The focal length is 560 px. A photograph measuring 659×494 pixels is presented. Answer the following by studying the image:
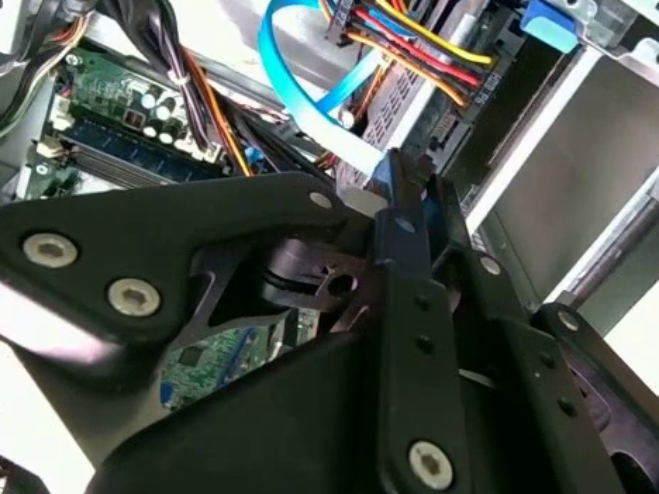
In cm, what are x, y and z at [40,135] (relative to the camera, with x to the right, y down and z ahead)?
(-17.1, -6.6, 34.0)

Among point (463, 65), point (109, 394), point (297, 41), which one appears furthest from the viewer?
point (297, 41)

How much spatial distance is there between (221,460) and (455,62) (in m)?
0.139

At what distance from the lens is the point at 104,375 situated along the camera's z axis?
2.75 inches

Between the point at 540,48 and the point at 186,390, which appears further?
the point at 186,390

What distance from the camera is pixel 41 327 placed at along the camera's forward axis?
68 millimetres

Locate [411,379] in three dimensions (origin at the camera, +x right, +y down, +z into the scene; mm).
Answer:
(11, 18, 75)

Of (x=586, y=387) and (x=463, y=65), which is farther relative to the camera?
(x=463, y=65)

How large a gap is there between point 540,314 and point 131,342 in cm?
8.4

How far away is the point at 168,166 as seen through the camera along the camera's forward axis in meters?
0.319

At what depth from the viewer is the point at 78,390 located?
2.78 inches

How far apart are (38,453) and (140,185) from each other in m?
0.288

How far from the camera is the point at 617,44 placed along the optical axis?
0.163 metres

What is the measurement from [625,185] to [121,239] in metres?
0.200

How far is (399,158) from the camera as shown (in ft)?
0.488

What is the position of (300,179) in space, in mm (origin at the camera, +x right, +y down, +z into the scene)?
(-6, -14, 115)

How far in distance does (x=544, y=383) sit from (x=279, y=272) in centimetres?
5.1

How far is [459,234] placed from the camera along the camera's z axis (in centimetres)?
13.1

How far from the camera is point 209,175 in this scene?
0.328 metres

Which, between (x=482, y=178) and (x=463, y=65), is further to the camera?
(x=482, y=178)

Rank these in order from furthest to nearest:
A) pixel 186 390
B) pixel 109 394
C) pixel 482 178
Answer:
pixel 186 390 → pixel 482 178 → pixel 109 394

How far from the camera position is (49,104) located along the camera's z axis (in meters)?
0.318

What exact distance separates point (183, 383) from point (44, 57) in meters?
0.250
